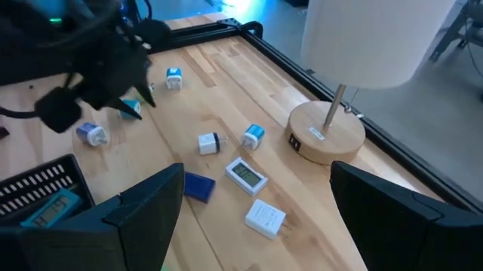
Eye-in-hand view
Hey, how wide's the white block @ (264, 218) (centimetres)?
Answer: 4.5 cm
Of the white cylinder and the dark blue block @ (198, 184), which has the smaller depth?
Answer: the white cylinder
